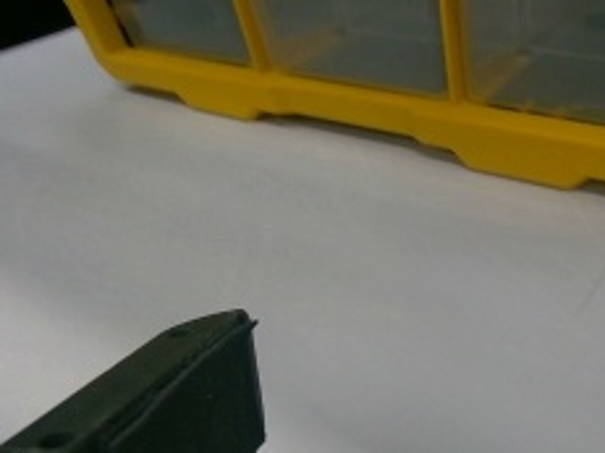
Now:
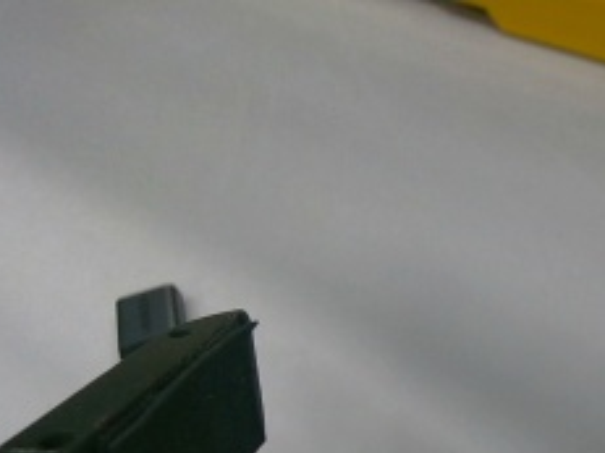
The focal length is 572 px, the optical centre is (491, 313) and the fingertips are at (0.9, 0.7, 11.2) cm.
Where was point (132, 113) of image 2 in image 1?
[141, 257]
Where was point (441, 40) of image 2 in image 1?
[415, 178]
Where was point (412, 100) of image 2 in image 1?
[389, 232]
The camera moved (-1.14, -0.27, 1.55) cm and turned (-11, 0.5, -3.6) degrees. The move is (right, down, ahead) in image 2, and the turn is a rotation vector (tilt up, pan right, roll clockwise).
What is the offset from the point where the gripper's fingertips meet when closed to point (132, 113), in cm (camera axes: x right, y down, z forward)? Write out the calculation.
In image 1: (141, 257)
Lens distortion: small
Corrected for the turn = (141, 257) rotated by (11, -0.5, 3.6) degrees = (127, 118)
Shift in x = 127 − 132 = -5 px, too small to triangulate
Depth by eye ≈ 19.8 cm
Right of the camera ≈ -12.6 cm
Down from the camera ≈ -7.0 cm
Offset = (right, down, depth) − fingertips = (-12.6, -7.0, 19.8) − (0.9, 0.7, 11.2) = (-13.5, -7.7, 8.6) cm
Is that point where the fingertips would close? no
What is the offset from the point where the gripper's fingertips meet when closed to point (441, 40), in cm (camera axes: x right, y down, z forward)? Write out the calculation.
In image 1: (415, 178)
Lens distortion: small
Corrected for the turn = (415, 178) rotated by (11, -0.5, 3.6) degrees = (417, 50)
Shift in x = 417 − 441 = -24 px
Pixels from centre = 417 − 491 = -74 px
Depth = (focal length × move right − pixels from centre × move ahead) / shift = (572 × (-1.14) − (-74) × 1.55) / (-24) = (-652.08 − (-114.7)) / (-24) = -537.38 / (-24) = 22.4 cm
Right of the camera = (x − centre x) × depth / focal length = (441 − 491) × 22.4 / 572 = -2.0 cm
Down from the camera = (y − centre y) × depth / focal length = (40 − 313) × 22.4 / 572 = -10.7 cm
Offset = (right, down, depth) − fingertips = (-2.0, -10.7, 22.4) − (0.9, 0.7, 11.2) = (-2.9, -11.4, 11.2) cm
Is that point where the fingertips would close? no
